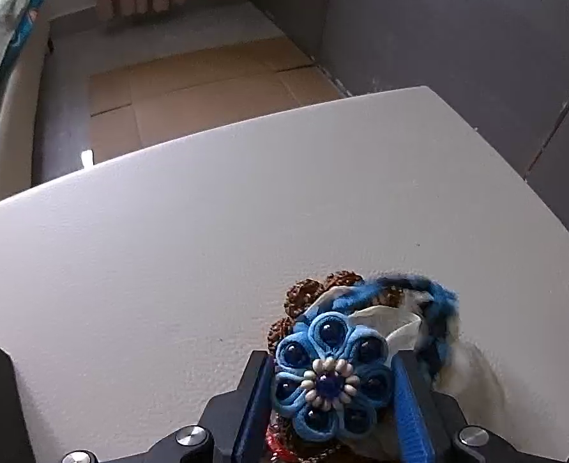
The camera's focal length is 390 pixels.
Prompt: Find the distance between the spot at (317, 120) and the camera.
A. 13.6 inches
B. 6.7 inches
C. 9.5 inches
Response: C.

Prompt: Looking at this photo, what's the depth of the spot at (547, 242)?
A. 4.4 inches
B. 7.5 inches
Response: B.

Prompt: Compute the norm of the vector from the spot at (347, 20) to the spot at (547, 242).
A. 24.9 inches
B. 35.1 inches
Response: B.

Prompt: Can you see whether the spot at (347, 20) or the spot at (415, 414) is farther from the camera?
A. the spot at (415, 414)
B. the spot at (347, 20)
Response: B.

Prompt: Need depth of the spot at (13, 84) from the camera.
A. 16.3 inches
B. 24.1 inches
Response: B.

